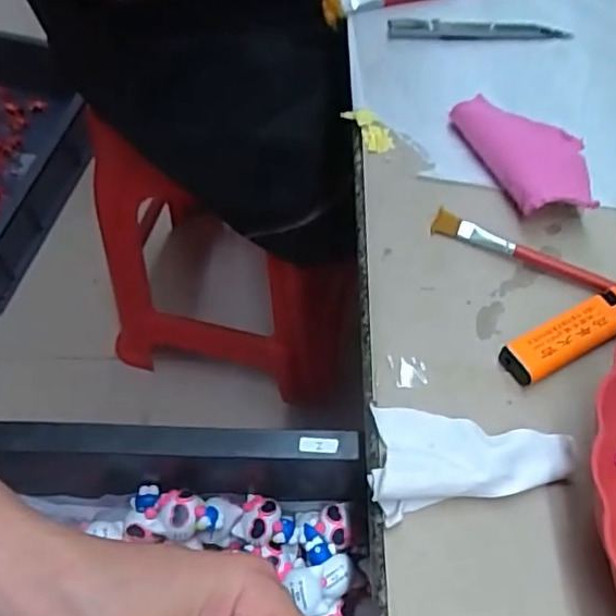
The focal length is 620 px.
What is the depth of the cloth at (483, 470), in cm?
28.5
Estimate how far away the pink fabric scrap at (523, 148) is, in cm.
38.3
